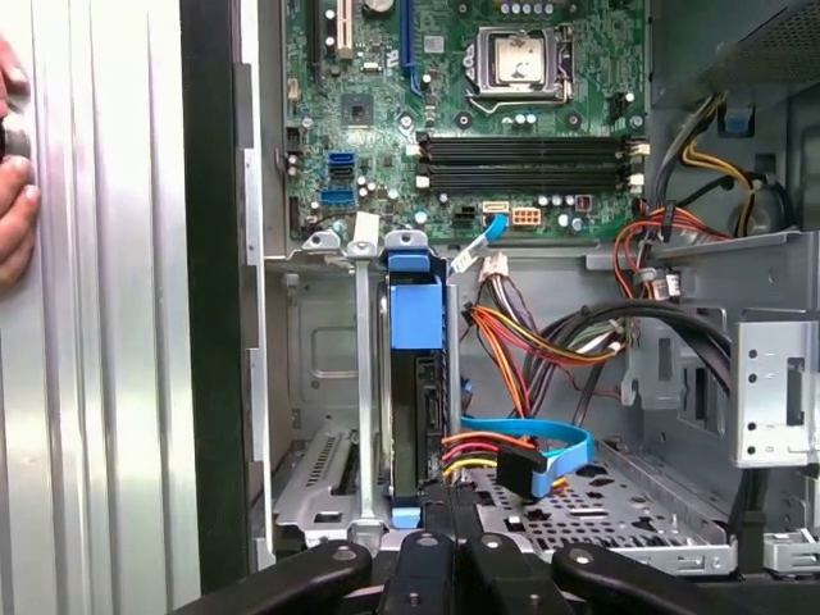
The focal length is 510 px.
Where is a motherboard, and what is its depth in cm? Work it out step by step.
Position in the image: (442, 115)
Edges: (287, 121), (643, 121)
Size in pixels = 643 - 287 = 356 px
Physical size ≈ 24.6 cm
Depth = focal length · physical size / size in pixels = 510 · 24.6 / 356 = 35.2 cm
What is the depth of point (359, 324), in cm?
21.3
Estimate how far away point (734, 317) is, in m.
0.262
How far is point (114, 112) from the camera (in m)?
0.360
